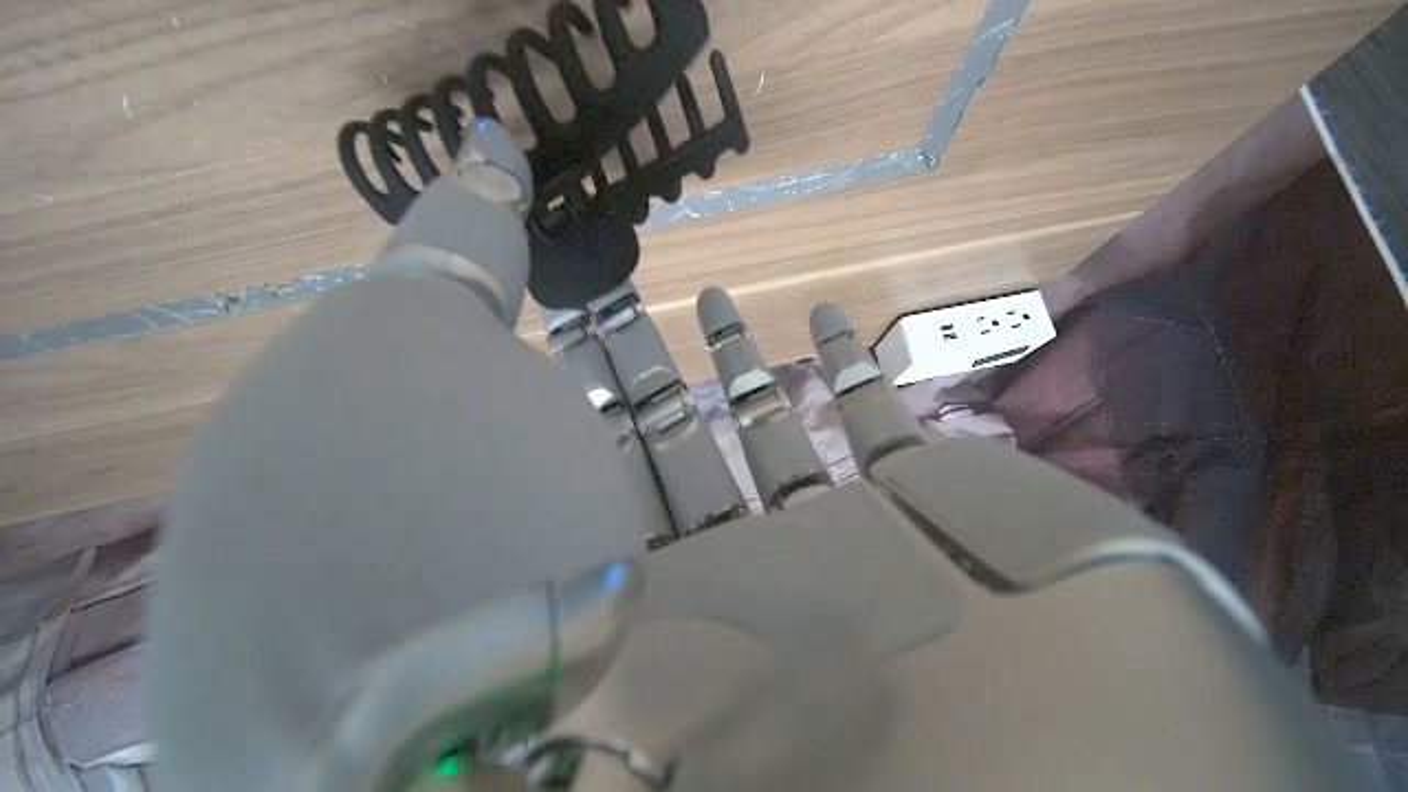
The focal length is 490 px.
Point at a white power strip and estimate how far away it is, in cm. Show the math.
Position in the image: (971, 337)
Edges: (958, 307), (971, 369)
Size in pixels = sqrt((971 - 958)^2 + (369 - 307)^2) = 63 px
True size ≈ 6.0 cm
Depth = focal length * true size / size in pixels = 490 * 6.0 / 63 = 46.7 cm
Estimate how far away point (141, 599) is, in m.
0.44
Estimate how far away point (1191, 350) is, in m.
0.49
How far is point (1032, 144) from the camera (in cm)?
27.3
